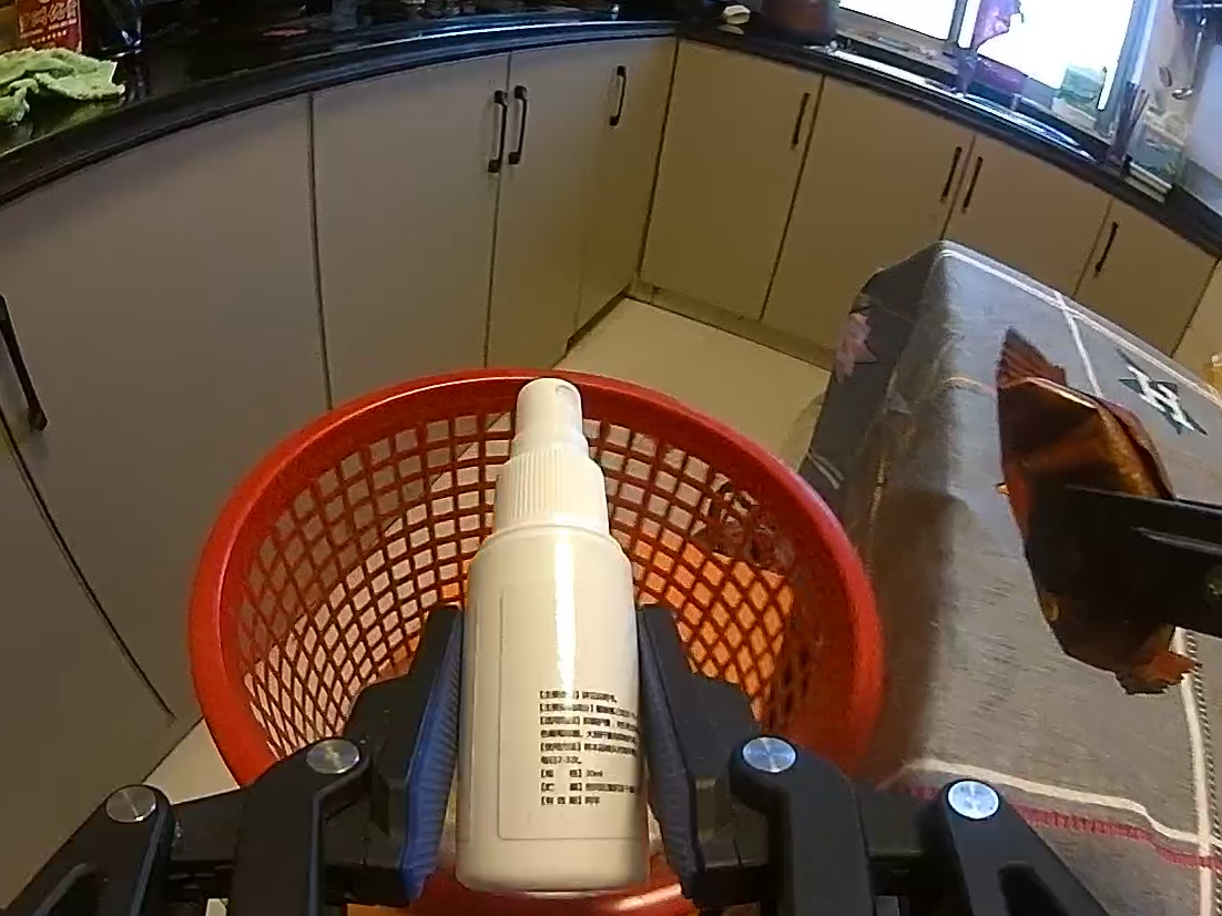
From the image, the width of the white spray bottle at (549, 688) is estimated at 2.8 centimetres.
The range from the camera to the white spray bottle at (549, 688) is 9.6 centimetres.
